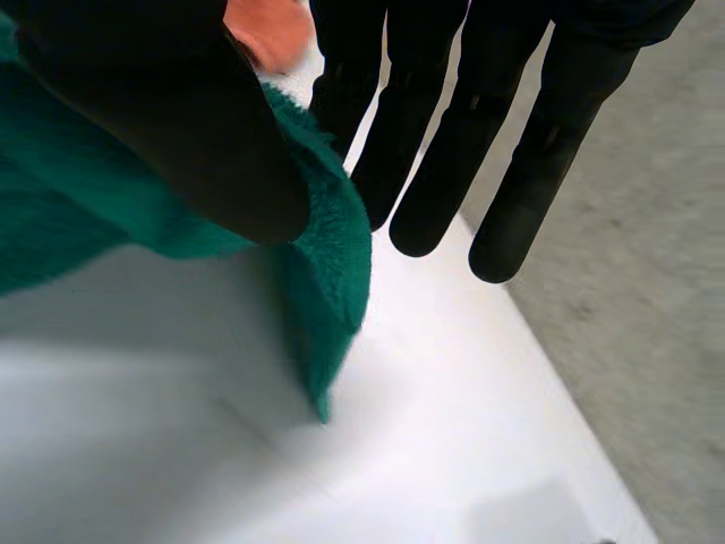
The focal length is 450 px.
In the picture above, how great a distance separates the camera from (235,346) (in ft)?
0.78

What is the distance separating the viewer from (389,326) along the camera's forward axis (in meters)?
0.35

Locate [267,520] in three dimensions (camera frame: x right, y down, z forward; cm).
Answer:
(-4.0, 11.0, 19.4)

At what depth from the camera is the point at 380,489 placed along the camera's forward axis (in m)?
0.25

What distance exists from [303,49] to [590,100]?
1.679ft

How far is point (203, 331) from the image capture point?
228 mm

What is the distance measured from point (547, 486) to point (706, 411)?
254 millimetres

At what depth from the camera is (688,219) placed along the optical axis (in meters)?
0.53

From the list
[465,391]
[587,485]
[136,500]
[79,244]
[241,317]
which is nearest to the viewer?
[136,500]

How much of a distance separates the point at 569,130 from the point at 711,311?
1.728 ft

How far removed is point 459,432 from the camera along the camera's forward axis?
1.114 feet

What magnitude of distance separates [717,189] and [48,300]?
0.64m

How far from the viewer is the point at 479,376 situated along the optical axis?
0.42 m

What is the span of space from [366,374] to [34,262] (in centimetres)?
19.6

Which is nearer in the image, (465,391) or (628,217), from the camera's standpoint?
(465,391)

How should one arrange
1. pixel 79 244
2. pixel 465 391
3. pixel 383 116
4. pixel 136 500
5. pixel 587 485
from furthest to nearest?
pixel 587 485 → pixel 465 391 → pixel 79 244 → pixel 136 500 → pixel 383 116

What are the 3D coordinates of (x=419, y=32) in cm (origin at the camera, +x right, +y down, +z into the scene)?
(1.7, -6.4, 12.1)

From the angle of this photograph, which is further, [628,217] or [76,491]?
[628,217]

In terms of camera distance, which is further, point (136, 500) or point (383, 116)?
point (136, 500)

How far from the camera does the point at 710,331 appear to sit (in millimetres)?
504

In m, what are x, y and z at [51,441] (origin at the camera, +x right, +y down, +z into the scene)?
(-0.108, 0.061, 0.155)

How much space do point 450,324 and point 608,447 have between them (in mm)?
307

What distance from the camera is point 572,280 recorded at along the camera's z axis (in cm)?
60.0
